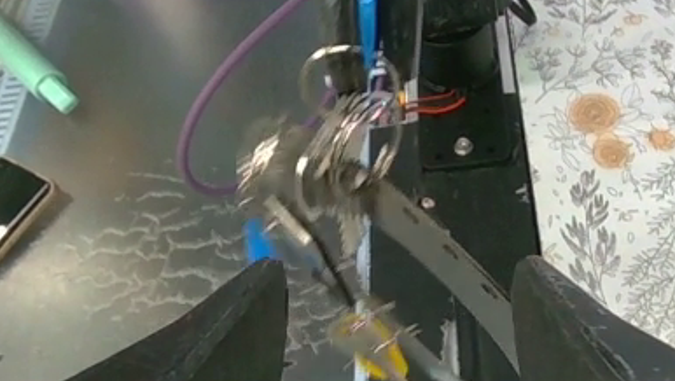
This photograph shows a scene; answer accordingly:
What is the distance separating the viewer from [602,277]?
50.2 cm

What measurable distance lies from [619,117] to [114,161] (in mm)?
427

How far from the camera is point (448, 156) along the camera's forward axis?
1.912 ft

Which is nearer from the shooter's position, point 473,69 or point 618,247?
point 618,247

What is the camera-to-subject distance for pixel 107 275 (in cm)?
60.7

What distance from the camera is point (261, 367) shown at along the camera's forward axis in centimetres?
12.0

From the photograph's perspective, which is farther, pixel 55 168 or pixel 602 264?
pixel 55 168

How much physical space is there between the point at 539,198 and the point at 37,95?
0.473 m

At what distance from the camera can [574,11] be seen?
2.110 ft

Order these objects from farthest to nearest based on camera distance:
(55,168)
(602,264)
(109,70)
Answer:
(109,70), (55,168), (602,264)

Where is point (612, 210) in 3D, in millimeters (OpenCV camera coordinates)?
(198, 14, 528)

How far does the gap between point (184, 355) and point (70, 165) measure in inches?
24.88

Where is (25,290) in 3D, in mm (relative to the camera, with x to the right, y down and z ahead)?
(-245, 79, 620)

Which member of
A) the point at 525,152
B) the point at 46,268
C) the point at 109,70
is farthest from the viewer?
the point at 109,70

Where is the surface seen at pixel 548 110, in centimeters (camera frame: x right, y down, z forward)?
(16.8, -6.3, 59.0)

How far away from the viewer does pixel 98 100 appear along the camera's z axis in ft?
2.387

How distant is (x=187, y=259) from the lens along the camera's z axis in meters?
0.596

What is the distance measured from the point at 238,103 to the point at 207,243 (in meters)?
0.143

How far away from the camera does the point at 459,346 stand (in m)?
0.498

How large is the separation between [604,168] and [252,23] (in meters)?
0.367

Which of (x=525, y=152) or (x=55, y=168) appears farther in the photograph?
(x=55, y=168)

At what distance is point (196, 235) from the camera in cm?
60.7

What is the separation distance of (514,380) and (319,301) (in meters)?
0.149
